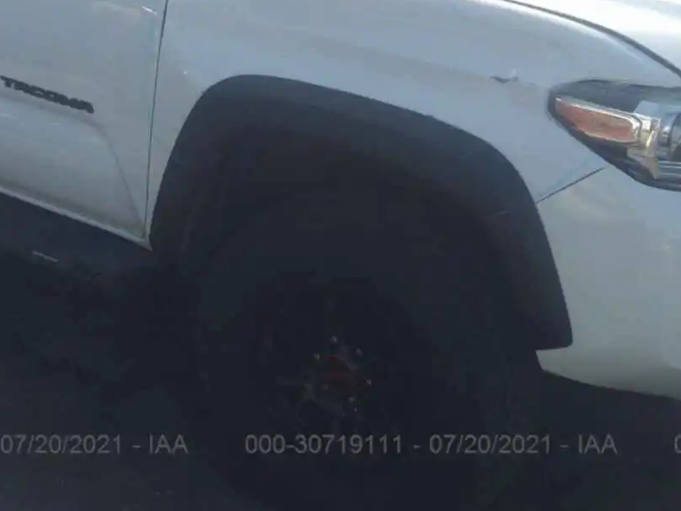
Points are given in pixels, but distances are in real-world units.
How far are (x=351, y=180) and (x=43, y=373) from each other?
4.94 feet

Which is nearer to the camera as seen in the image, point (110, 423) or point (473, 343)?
point (473, 343)

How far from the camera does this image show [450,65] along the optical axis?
9.73 feet

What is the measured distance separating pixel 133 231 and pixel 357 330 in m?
0.82

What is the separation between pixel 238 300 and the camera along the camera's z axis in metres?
3.33

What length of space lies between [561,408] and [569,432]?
8 cm

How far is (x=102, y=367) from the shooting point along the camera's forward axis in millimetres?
4290

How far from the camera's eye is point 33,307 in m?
4.68

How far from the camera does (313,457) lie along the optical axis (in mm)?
3366

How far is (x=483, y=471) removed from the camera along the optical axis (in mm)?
3102

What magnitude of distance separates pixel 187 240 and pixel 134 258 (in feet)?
0.78

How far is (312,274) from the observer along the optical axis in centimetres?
318

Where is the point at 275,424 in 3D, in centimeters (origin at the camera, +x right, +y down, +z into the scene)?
(-17, 44, 343)

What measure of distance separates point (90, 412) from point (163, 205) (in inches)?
34.3

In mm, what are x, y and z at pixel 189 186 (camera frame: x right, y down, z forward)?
(-401, -181, 3390)

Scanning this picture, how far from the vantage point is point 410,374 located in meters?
3.11

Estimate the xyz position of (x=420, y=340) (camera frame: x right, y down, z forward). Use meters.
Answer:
(0.18, 0.19, 3.06)

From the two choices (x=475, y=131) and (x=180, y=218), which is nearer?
(x=475, y=131)

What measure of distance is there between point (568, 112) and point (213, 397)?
1285mm

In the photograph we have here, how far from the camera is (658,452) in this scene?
4.10 metres

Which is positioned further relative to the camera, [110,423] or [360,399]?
[110,423]
